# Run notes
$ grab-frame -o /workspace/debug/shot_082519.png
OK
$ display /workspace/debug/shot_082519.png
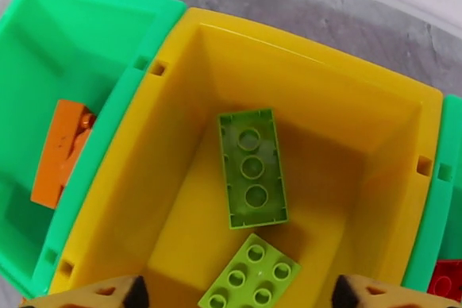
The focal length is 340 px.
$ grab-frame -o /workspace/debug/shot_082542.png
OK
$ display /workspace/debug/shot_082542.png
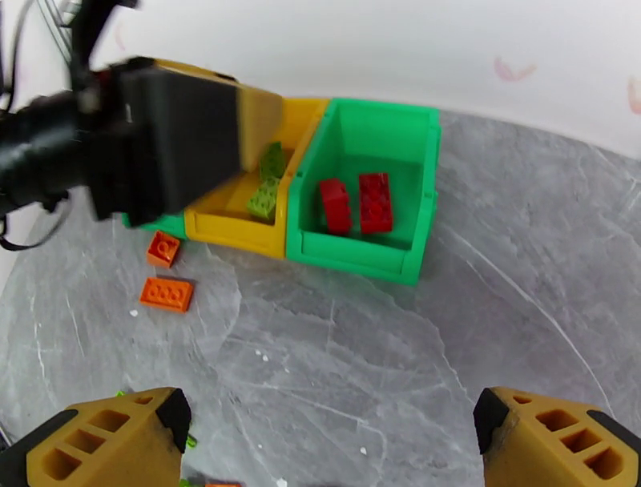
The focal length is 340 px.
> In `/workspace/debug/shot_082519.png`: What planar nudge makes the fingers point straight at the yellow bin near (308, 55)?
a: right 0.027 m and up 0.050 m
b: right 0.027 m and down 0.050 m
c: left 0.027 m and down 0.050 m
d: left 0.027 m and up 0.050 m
a
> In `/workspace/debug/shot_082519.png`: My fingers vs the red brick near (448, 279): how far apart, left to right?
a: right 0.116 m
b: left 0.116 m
a
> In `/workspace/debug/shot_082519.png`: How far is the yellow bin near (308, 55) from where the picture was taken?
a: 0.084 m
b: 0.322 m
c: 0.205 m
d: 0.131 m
d
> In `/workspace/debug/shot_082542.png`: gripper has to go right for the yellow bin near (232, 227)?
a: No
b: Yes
a
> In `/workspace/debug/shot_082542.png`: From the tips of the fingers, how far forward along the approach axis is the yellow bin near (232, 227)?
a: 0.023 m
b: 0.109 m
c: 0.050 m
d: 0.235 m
d
